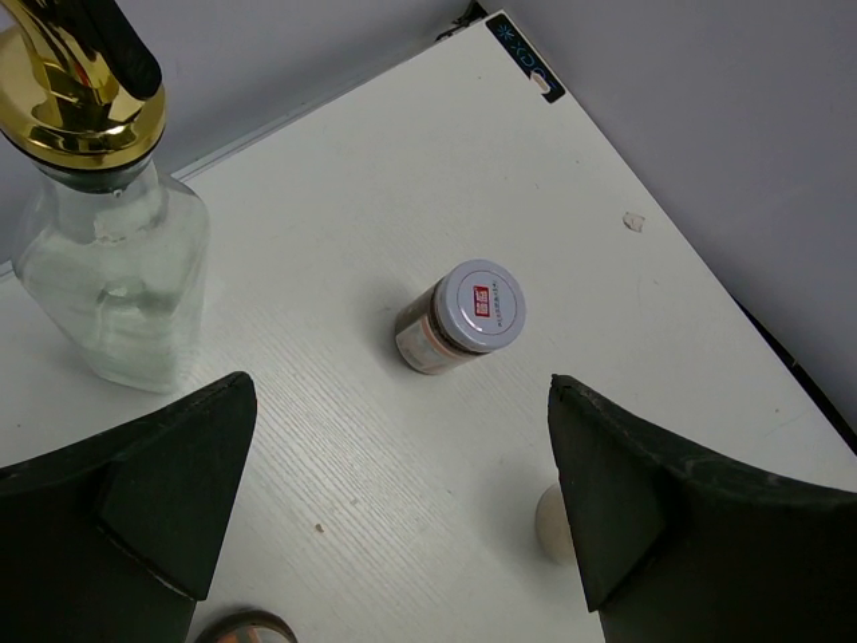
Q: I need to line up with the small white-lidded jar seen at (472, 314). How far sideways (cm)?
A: 3.9 to the right
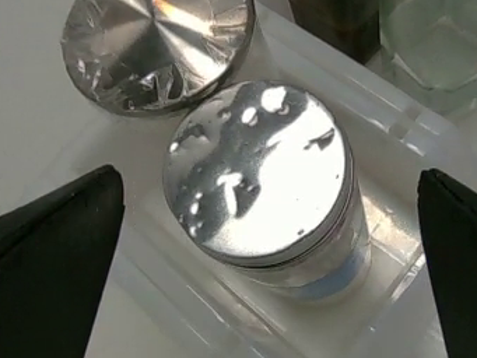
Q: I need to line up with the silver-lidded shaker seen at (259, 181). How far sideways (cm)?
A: 0.4 to the left
